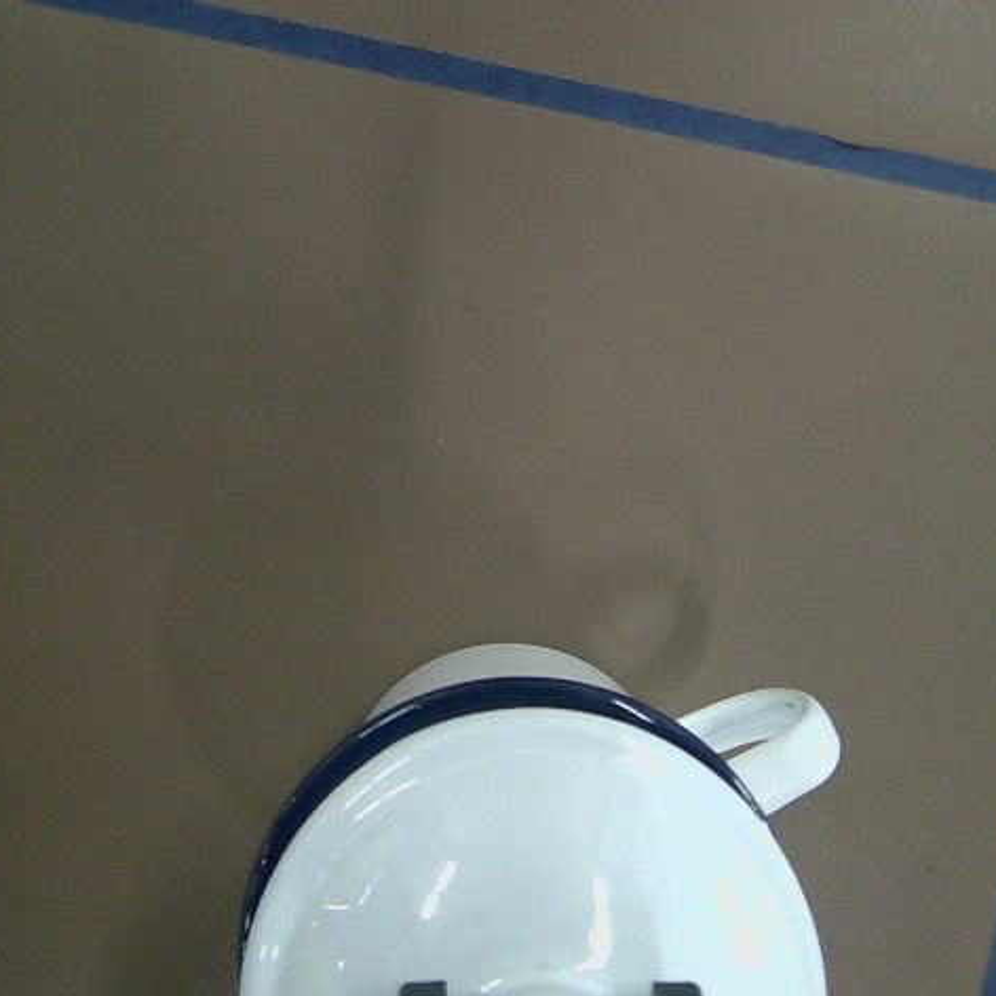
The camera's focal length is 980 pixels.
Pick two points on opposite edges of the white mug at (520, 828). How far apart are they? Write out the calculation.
Actual size ~ 9.5 cm
Endpoints: (271, 828), (769, 828)
Size in pixels = 769 - 271 = 498 px
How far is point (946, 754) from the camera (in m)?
0.290
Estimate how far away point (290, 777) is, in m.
0.290
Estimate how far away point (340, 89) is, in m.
0.289
